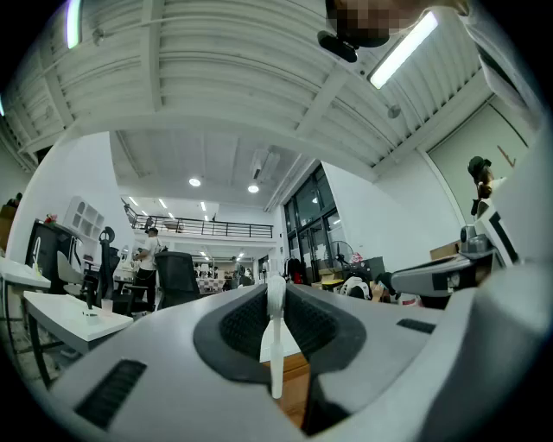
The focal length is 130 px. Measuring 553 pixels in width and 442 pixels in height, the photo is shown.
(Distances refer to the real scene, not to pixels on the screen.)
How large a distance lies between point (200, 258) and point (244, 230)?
3050 mm

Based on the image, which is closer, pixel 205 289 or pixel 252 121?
pixel 252 121

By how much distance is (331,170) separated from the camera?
370.1 cm

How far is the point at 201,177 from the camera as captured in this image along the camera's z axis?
5.949 m

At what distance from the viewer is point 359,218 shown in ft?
9.074

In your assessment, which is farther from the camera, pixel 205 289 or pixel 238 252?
pixel 238 252

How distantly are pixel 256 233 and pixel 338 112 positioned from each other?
6685mm

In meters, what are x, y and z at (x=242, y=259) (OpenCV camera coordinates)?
(-2.124, 2.429, 8.001)

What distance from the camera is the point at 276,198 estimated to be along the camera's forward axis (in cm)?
712.8

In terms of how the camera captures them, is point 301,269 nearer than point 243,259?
Yes

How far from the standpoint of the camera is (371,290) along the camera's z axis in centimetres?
108.2

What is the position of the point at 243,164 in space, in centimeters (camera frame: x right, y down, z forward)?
(-151.5, -266.8, 571.2)

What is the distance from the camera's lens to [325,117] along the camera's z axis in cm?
144.6

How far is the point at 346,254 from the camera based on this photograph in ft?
9.854

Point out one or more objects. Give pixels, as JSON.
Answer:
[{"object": "white toothbrush", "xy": [276, 343]}]

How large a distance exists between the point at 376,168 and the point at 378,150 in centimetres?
47.7

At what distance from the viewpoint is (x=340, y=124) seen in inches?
60.37

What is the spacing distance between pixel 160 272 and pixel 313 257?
4.470 m
